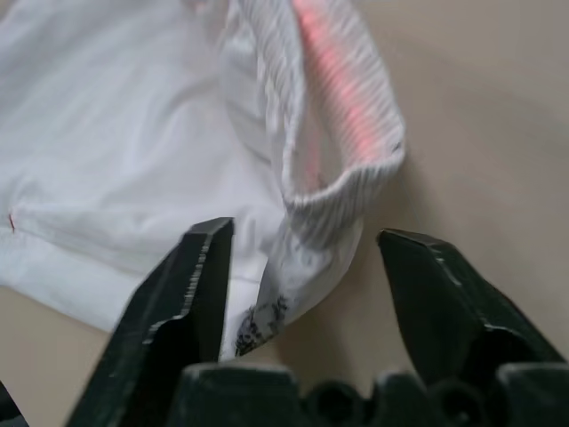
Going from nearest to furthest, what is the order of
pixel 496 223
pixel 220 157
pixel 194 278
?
pixel 194 278, pixel 496 223, pixel 220 157

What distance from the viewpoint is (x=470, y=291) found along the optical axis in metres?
0.066

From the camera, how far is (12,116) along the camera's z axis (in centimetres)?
23.2

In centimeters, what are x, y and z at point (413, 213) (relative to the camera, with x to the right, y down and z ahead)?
(4.8, 0.0, 12.7)

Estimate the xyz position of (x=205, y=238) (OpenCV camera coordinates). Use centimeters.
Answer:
(-1.6, 0.6, 7.5)

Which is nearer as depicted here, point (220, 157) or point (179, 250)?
point (179, 250)

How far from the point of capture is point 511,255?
0.117 m

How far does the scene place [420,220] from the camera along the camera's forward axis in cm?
12.6

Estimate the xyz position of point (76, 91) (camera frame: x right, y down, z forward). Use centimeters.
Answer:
(-13.5, -8.0, 22.8)

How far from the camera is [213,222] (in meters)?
0.083

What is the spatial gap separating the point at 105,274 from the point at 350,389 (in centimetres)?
14.6

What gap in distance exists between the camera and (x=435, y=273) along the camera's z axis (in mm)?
72

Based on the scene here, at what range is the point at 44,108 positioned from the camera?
23.0cm

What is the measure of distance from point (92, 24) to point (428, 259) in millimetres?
268

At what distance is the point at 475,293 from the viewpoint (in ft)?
0.216

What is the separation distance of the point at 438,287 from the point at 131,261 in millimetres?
141

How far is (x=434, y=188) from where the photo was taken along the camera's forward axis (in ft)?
0.425

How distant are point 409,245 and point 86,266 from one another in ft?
0.516

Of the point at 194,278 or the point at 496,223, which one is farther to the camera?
the point at 496,223

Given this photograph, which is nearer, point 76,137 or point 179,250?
point 179,250

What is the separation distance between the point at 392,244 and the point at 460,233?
0.050m

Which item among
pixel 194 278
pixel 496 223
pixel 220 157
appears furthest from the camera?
pixel 220 157

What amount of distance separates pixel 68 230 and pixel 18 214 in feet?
0.124
